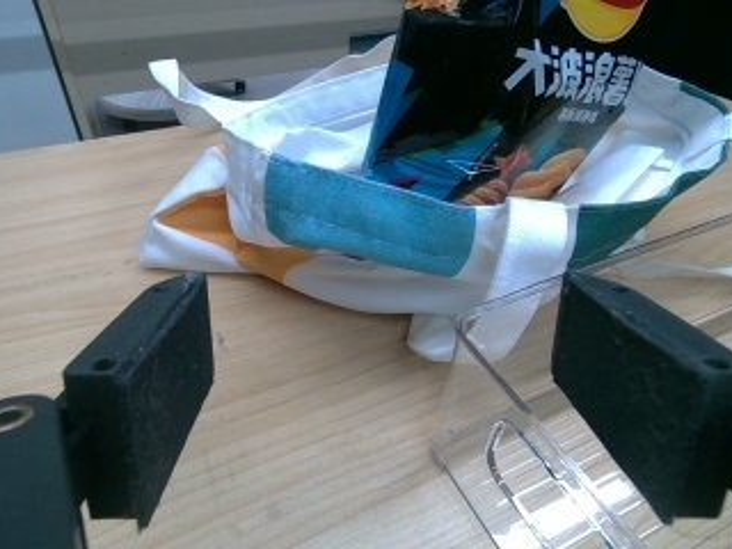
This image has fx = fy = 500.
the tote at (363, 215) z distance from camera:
8.3 inches
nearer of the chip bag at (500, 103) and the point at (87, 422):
The point at (87, 422)
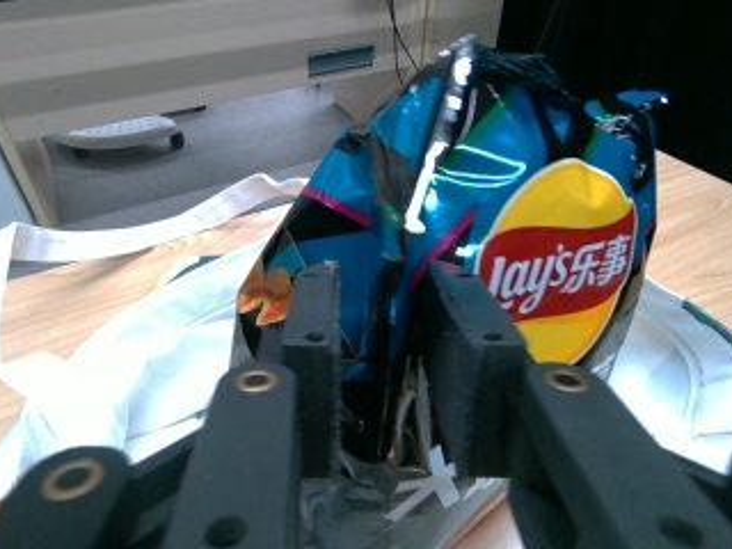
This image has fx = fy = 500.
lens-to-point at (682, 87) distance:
46.5 inches
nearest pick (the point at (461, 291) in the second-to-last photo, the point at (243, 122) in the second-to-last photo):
The point at (461, 291) in the second-to-last photo
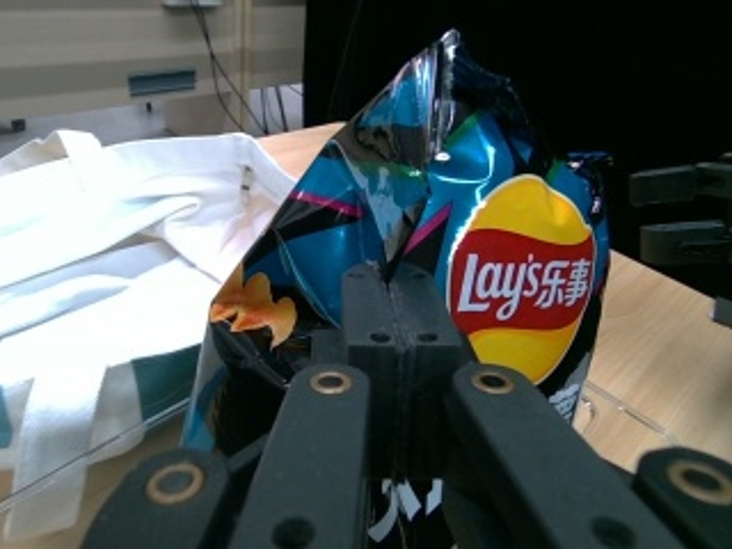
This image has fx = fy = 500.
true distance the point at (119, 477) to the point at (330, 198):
8.5 inches
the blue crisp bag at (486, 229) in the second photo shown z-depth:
4.6 inches
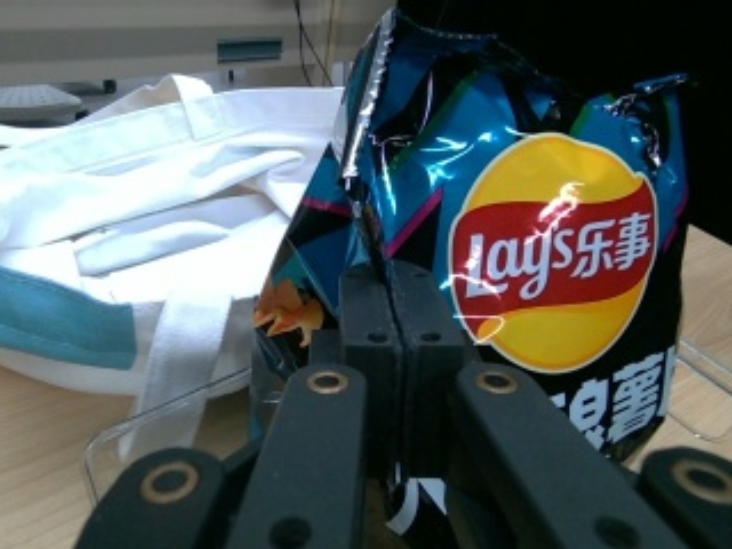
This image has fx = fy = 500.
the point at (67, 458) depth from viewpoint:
8.9 inches
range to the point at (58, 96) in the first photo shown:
46.8 inches
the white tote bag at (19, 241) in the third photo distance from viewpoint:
13.0 inches
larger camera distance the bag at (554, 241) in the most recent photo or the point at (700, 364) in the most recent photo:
The point at (700, 364) in the most recent photo
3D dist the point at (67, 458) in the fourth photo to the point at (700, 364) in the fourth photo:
15.6 inches
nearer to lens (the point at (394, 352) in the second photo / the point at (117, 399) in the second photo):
The point at (394, 352) in the second photo
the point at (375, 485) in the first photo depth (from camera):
8.3 inches
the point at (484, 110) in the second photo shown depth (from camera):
4.7 inches
